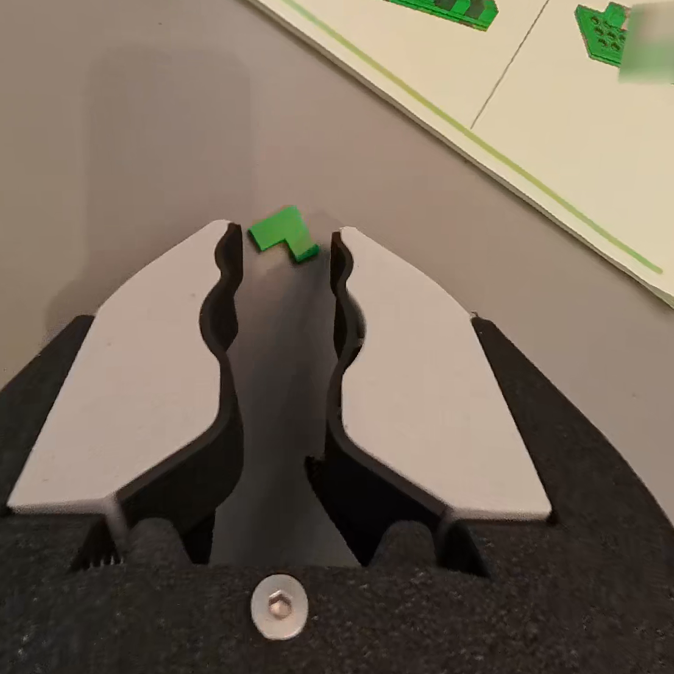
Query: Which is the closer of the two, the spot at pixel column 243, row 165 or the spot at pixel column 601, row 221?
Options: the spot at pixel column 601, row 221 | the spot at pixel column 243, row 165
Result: the spot at pixel column 243, row 165
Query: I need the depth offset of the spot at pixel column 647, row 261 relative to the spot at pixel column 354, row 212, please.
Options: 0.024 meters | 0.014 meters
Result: 0.024 meters
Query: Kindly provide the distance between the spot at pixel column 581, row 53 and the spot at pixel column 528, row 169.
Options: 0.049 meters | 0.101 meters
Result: 0.049 meters
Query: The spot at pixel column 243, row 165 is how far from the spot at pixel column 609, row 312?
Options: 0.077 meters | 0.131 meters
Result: 0.131 meters
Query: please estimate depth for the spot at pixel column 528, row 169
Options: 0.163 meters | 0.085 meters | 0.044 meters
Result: 0.163 meters
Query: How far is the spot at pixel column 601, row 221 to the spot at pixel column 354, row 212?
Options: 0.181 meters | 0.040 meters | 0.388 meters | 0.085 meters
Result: 0.085 meters
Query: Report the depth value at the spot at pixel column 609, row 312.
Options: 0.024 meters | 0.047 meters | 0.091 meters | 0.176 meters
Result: 0.176 meters
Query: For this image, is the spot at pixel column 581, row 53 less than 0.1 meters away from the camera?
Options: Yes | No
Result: No
